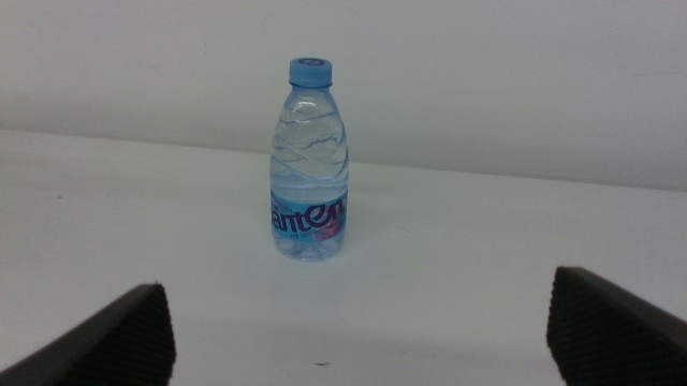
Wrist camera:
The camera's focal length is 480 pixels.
Input: I'd like the distance from the camera to the spot at 342,50.
Output: 572 millimetres.
Input: From the camera's point of view, how much farther is the spot at 531,86 than the spot at 386,306?
Output: 208 millimetres.
Input: The spot at 62,92 and the spot at 531,86: distance?
Output: 584 millimetres.
Input: is the camera less than 1000 millimetres away from the spot at 428,152
Output: Yes.
Input: The spot at 120,238 — depth?
Output: 423 millimetres.
Input: If I'm looking through this camera, how far away is the spot at 406,316?
Output: 361 millimetres.
Input: What's the range from the camera to the spot at 62,92?
Output: 623 millimetres.
